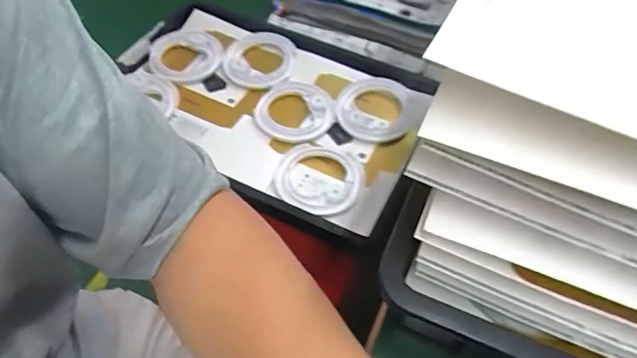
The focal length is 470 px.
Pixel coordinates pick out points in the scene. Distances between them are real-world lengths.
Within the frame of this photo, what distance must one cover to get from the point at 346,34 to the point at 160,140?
117.6cm

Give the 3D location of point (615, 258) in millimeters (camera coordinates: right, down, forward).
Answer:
(146, 39, 231)

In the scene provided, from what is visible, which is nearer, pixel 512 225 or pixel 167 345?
pixel 512 225

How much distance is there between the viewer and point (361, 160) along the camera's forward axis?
0.752 metres

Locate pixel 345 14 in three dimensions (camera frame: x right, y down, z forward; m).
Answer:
(0.077, -0.473, 1.343)

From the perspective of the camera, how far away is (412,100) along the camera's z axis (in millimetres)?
804

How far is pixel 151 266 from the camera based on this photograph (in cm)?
31.1

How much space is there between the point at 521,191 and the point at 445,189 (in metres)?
0.039

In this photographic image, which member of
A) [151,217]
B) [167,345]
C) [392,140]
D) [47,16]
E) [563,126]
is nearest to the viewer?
[563,126]

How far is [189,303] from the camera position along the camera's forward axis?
297mm

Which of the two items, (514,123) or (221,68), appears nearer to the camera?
(514,123)

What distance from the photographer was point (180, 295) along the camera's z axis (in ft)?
0.994

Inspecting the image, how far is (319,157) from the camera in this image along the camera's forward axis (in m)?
0.740

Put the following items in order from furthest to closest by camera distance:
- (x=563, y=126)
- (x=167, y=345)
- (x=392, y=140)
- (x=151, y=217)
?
(x=392, y=140) → (x=167, y=345) → (x=151, y=217) → (x=563, y=126)

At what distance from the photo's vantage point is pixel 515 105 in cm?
20.8

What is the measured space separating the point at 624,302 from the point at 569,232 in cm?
5.0

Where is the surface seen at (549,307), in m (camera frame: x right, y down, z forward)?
(0.135, 0.075, 0.274)

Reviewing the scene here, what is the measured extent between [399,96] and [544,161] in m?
0.591

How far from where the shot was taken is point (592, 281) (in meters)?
0.242

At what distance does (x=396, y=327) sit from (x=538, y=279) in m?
0.141

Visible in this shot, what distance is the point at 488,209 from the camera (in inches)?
9.78

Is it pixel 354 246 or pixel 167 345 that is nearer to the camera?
pixel 167 345

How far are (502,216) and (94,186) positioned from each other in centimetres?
23.4
